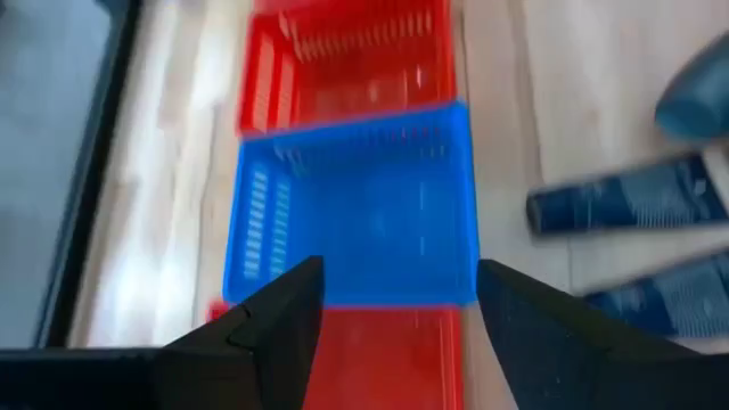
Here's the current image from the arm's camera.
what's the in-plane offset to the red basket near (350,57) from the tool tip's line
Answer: left by 2.6 cm and up by 6.9 cm
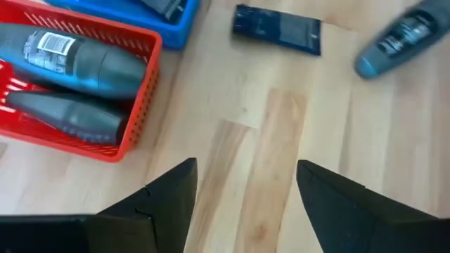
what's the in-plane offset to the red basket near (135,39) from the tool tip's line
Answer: left by 9.1 cm and up by 6.2 cm
